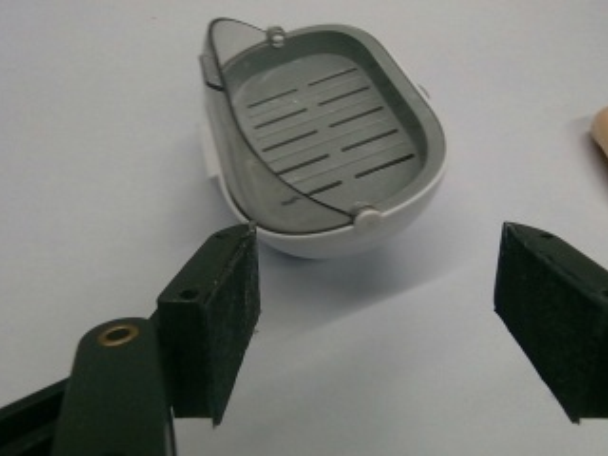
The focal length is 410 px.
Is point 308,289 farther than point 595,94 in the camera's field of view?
No

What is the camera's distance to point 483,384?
0.489ft

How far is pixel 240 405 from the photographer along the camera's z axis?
0.143m

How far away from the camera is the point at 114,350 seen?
65mm

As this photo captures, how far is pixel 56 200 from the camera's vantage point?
0.646 ft

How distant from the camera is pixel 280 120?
0.634 feet

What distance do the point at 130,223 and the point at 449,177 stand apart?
0.160 meters

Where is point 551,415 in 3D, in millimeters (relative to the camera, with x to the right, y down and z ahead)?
(90, 68, 142)

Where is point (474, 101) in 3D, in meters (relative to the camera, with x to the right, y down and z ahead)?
(0.111, -0.083, 0.262)

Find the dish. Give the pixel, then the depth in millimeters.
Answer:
[327, 158], 175 millimeters

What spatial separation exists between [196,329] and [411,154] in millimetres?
120

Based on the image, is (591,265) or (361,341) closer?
(591,265)

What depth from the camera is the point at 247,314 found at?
94 mm

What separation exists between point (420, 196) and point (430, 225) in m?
0.060

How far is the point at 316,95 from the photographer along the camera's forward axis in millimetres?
198

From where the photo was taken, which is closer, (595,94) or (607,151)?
(607,151)

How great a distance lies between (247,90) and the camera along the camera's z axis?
0.209 m

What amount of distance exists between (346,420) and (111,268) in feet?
0.366
